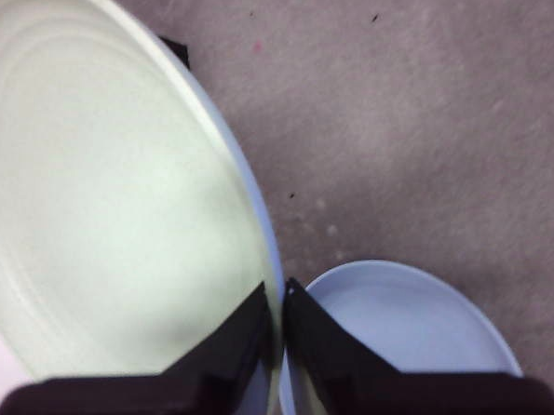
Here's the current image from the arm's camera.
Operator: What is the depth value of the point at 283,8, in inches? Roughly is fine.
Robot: 16
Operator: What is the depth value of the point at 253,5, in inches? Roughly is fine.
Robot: 17
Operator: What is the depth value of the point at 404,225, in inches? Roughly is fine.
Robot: 13
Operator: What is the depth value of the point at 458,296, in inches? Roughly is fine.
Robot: 11
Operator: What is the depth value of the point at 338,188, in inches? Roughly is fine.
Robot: 14
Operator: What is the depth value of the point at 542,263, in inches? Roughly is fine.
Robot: 10
